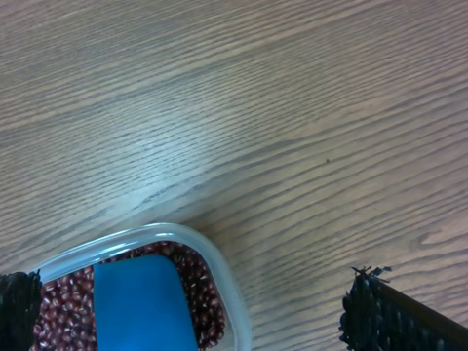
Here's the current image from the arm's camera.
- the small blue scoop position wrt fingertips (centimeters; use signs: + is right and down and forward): (-3, +6, +5)
